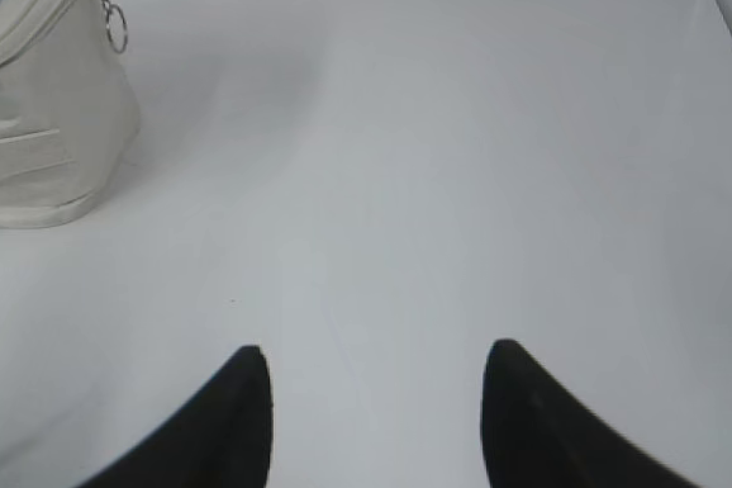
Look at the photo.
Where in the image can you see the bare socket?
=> bare socket not found
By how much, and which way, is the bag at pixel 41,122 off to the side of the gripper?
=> left 19.1 cm
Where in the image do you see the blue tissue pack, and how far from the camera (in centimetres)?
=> not in this picture
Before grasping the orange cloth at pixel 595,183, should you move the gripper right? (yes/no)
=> can't see any orange cloth
